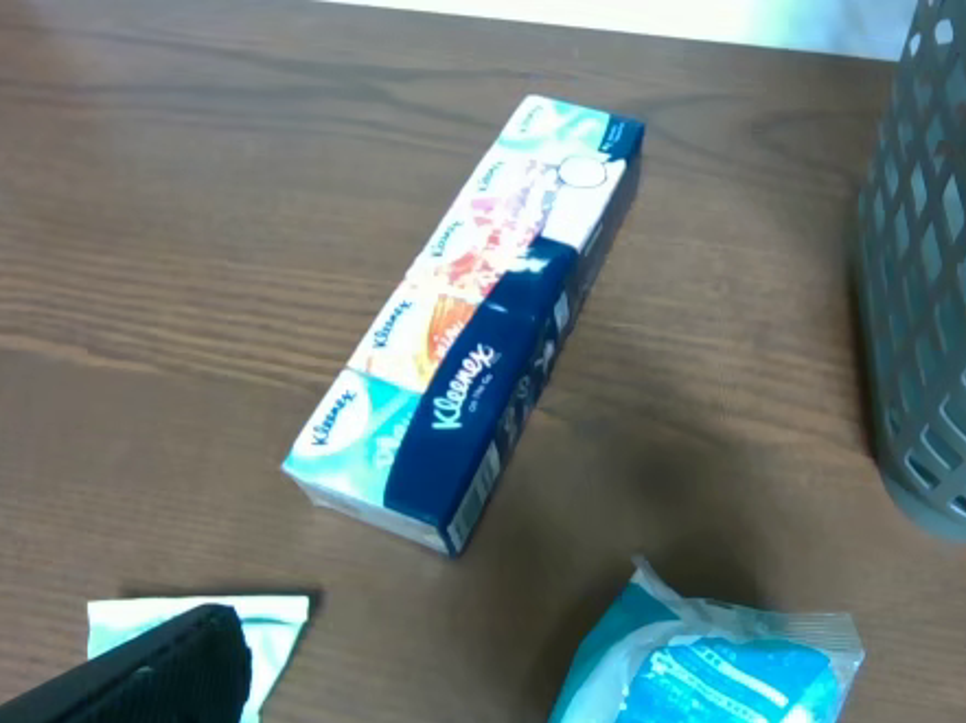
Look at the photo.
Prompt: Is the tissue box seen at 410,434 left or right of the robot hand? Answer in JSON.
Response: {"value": "left"}

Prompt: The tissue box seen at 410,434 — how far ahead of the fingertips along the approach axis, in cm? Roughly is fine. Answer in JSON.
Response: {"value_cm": 19}

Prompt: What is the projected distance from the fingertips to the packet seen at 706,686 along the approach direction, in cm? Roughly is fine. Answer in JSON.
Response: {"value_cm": 10}

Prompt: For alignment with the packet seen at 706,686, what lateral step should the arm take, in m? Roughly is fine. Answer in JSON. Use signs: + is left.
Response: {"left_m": -0.04}

